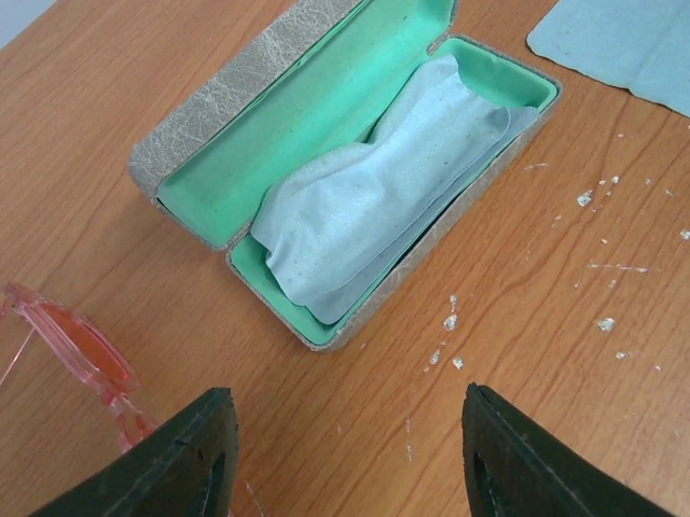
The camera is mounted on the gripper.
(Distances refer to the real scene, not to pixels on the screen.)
- range point (646, 451) to point (256, 260): 16.5 centimetres
- closer one (point (345, 192), point (275, 63)): point (275, 63)
- camera-nearest of point (149, 246) and point (646, 451): point (646, 451)
- camera range to point (354, 470): 16.0 centimetres
